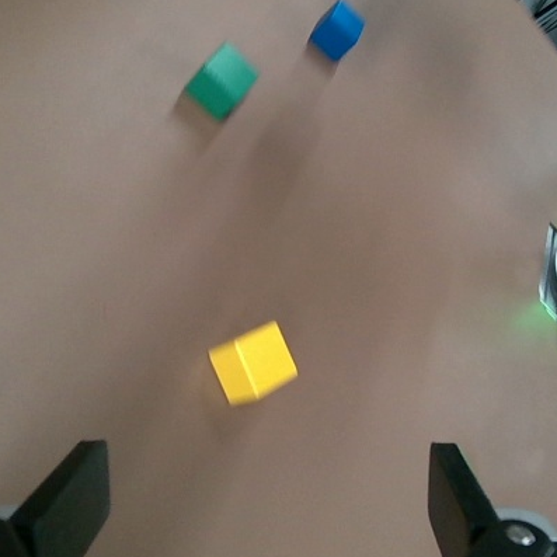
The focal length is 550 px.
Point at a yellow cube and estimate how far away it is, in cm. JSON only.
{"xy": [254, 361], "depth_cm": 47.1}
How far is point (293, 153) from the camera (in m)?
0.65
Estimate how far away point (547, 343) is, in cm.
88.1
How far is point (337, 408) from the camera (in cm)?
56.8
